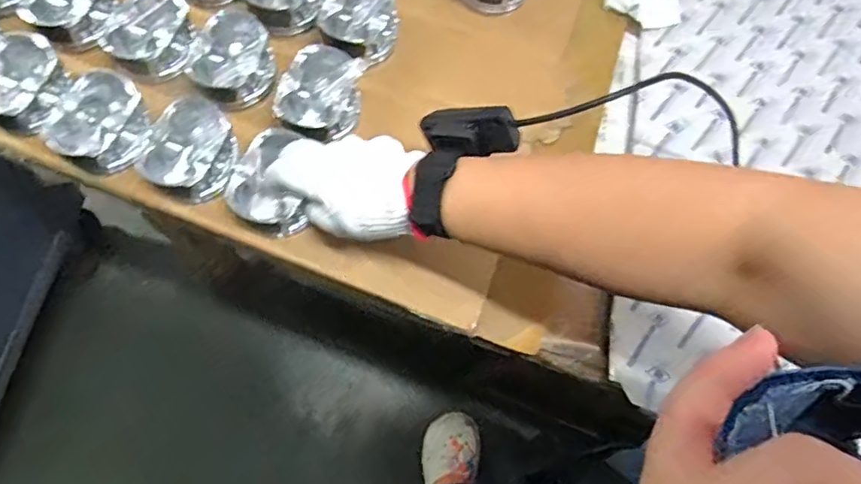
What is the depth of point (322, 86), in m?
0.495
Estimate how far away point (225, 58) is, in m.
0.506
